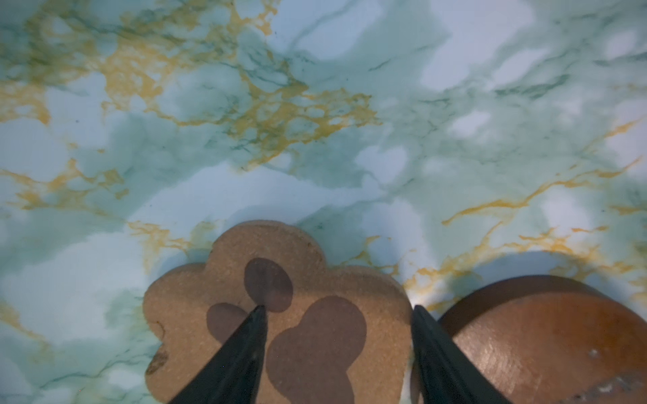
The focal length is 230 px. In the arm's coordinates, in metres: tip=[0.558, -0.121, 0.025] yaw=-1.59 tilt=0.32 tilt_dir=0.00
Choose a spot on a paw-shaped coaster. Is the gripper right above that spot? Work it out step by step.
Paw-shaped coaster: at (338, 347)
Going straight down, the gripper lands at: (335, 309)
Offset right in the picture: about 0.001 m
Offset up in the picture: about -0.017 m
Picture right, in the arm's axes = (cos(yaw), sin(yaw)) = (cos(-1.59), sin(-1.59)) = (-0.019, -1.000)
Picture up, in the arm's axes = (-sin(yaw), cos(yaw)) = (1.000, -0.019)
Move = offset right * picture right + offset up * picture up = 0.001 * (-0.019, -1.000) + (-0.017) * (1.000, -0.019) = (-0.017, -0.001) m
Goal = tip + move = (0.558, -0.121) + (-0.017, -0.001) = (0.541, -0.122) m
Length of the move = sqrt((-0.017)^2 + (-0.001)^2) = 0.017 m
Lined up (within 0.02 m)? 0.017 < 0.02, so yes
